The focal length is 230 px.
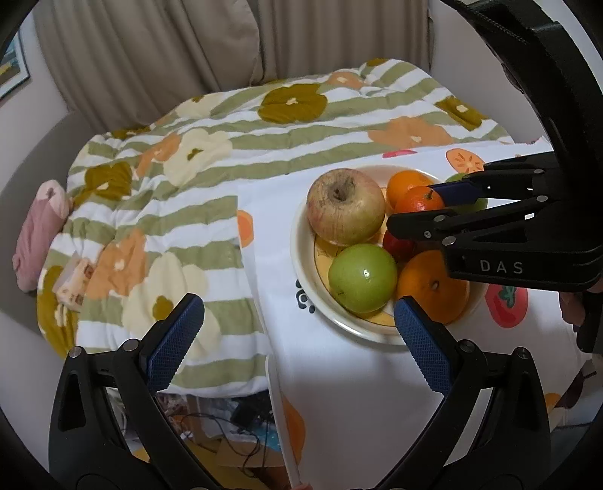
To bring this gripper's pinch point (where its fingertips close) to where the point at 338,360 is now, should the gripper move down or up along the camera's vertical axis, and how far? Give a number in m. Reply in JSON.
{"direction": "down", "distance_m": 0.073}

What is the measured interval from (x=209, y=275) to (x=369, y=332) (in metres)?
0.398

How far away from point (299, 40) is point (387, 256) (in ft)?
4.004

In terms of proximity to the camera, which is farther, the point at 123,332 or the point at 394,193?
the point at 123,332

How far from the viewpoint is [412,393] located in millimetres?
141

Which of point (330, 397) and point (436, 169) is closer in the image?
point (330, 397)

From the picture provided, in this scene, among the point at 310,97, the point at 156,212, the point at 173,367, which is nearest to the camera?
the point at 173,367

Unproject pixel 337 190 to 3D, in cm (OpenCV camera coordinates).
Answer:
(3.1, -3.4, 19.1)

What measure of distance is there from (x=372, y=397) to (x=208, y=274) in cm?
41.2

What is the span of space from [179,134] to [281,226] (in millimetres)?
759

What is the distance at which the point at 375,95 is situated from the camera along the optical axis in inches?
28.55

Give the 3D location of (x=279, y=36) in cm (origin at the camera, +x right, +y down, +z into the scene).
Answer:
(-10.3, -97.2, 85.8)

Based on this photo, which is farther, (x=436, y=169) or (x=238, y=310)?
(x=238, y=310)

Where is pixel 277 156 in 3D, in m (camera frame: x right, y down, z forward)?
(-0.067, -0.218, 0.653)

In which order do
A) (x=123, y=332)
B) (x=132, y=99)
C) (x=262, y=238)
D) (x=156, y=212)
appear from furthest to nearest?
(x=132, y=99) > (x=156, y=212) > (x=123, y=332) > (x=262, y=238)

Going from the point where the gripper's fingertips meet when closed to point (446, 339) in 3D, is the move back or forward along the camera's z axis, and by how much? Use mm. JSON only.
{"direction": "back", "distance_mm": 61}

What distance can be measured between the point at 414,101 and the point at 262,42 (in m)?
0.743

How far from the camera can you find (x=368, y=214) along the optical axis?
0.181 metres

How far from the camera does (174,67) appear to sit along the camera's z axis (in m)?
0.795

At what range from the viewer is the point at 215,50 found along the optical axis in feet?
2.535

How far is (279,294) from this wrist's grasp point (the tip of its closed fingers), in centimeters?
8.4

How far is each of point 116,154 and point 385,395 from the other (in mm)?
1181

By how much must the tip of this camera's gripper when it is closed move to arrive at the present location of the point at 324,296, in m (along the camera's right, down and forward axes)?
(0.020, 0.018, 0.052)

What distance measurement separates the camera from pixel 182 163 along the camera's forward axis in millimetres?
683

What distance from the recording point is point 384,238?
189 mm

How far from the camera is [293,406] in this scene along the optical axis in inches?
5.86

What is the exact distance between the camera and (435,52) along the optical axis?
2.960 feet
